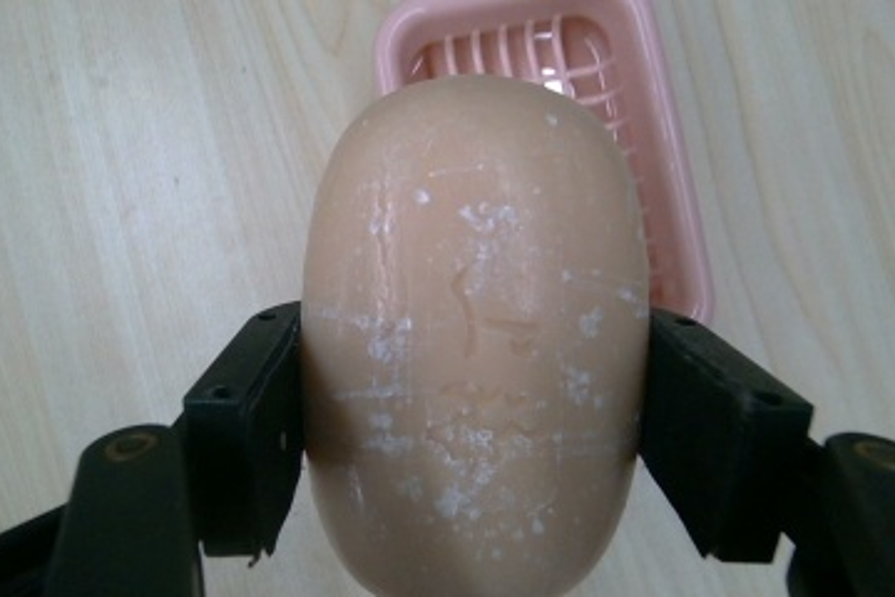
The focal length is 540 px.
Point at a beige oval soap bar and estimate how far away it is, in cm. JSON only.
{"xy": [476, 312], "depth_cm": 6.9}
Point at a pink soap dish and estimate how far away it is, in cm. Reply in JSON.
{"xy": [578, 46], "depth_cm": 16.6}
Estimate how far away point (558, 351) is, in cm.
7.0
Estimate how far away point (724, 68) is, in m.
0.191
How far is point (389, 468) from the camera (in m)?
0.072
